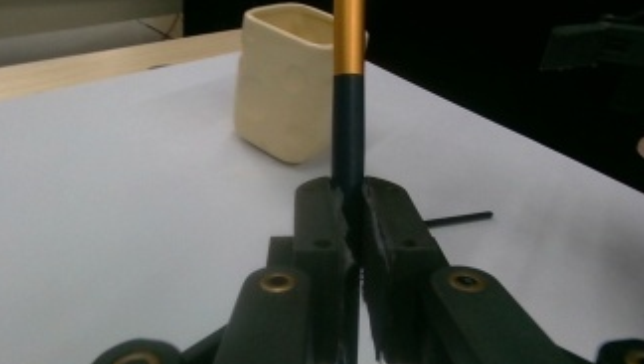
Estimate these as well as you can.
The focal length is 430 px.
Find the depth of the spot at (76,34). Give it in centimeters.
146.3
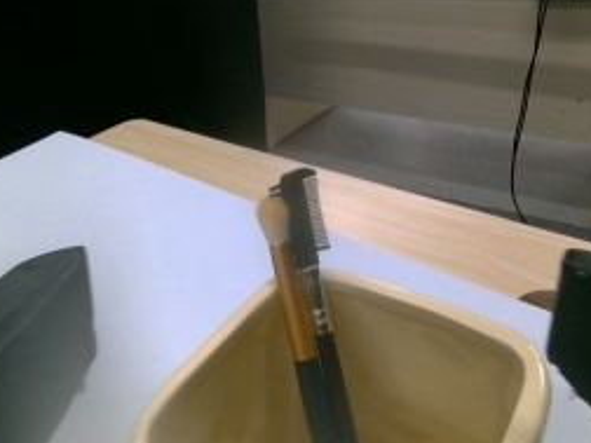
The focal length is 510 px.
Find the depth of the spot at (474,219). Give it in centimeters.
39.6
